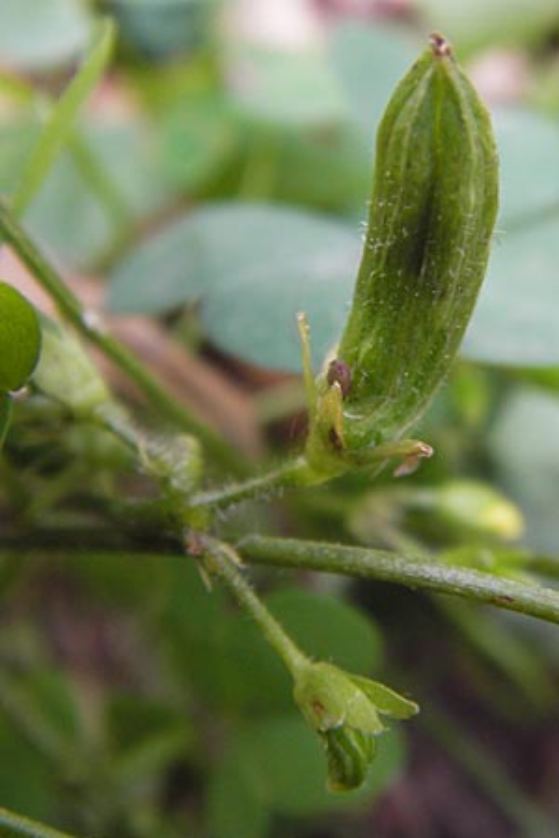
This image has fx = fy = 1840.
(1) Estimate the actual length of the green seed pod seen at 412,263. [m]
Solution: 0.011
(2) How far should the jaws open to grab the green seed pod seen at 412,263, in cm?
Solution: 0.3
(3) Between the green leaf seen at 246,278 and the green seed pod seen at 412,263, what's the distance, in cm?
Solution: 2.2
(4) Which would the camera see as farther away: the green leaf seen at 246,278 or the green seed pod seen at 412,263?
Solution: green leaf
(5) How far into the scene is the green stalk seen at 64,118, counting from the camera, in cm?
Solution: 6.5
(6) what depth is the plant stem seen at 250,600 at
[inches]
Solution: 2.0
